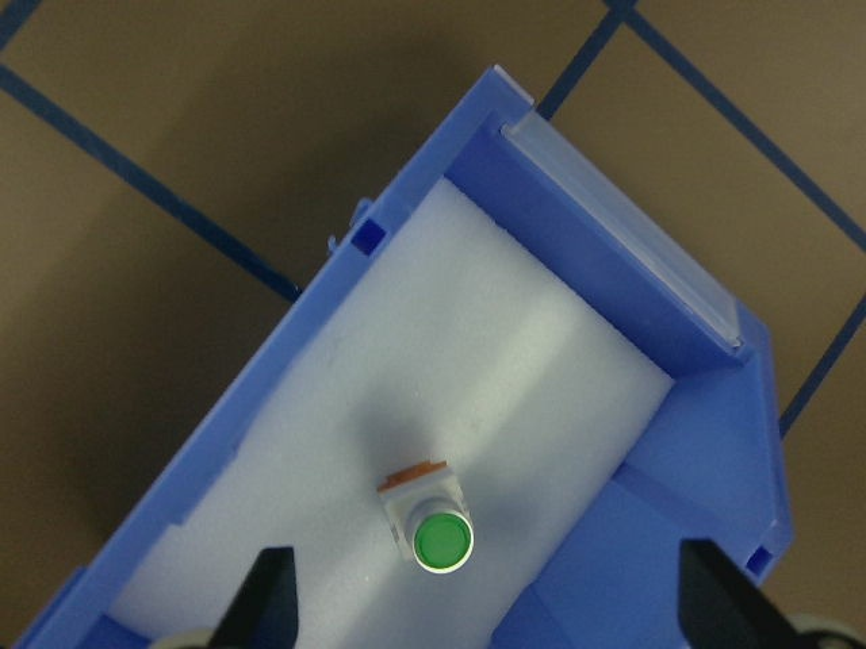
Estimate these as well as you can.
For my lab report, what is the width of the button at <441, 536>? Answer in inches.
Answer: approx. 1.1 in
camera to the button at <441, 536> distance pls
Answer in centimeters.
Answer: approx. 30.2 cm
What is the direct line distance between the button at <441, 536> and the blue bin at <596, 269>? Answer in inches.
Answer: approx. 6.1 in
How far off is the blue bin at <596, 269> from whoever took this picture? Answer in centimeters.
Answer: approx. 32.6 cm
